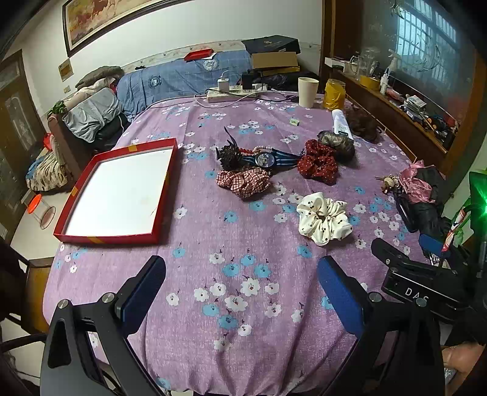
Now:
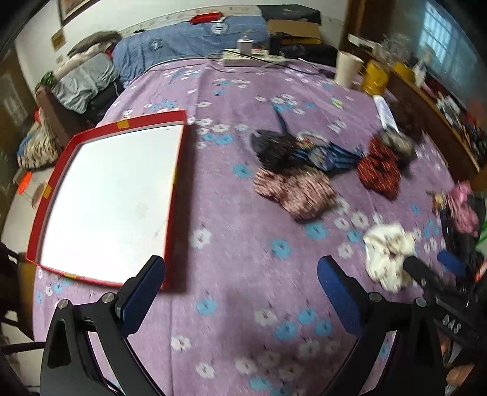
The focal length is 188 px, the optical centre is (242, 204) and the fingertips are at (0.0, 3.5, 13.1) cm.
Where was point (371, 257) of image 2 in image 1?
[300, 219]
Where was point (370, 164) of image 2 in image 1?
[308, 160]
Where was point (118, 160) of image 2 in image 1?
[129, 172]
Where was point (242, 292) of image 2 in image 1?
[202, 242]
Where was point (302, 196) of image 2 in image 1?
[242, 182]
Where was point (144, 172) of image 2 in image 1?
[147, 178]
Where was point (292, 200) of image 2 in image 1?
[235, 185]
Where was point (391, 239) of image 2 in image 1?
[314, 203]
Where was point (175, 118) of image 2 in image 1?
[169, 144]
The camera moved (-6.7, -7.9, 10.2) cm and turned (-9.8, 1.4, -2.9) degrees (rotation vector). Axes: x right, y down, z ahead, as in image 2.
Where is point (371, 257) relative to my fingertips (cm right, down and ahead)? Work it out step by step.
Same point in image 1: (300, 219)
Lens distortion: too large to triangulate
Estimated depth ≈ 16.9 cm
Right of the camera ≈ 14.6 cm
Down from the camera ≈ 6.0 cm
From the fingertips = (right, down, depth) - fingertips = (14.6, 6.0, 16.9) - (0.0, 3.5, 13.1) = (14.6, 2.5, 3.8) cm
Would closing now pinch that exact spot? no
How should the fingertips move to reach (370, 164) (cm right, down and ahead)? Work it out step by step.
Same point in image 1: (308, 160)
Lens distortion: too large to triangulate
Estimated depth ≈ 23.2 cm
Right of the camera ≈ 19.5 cm
Down from the camera ≈ -6.0 cm
From the fingertips = (right, down, depth) - fingertips = (19.5, -6.0, 23.2) - (0.0, 3.5, 13.1) = (19.5, -9.5, 10.1) cm
Would closing now pinch that exact spot? no
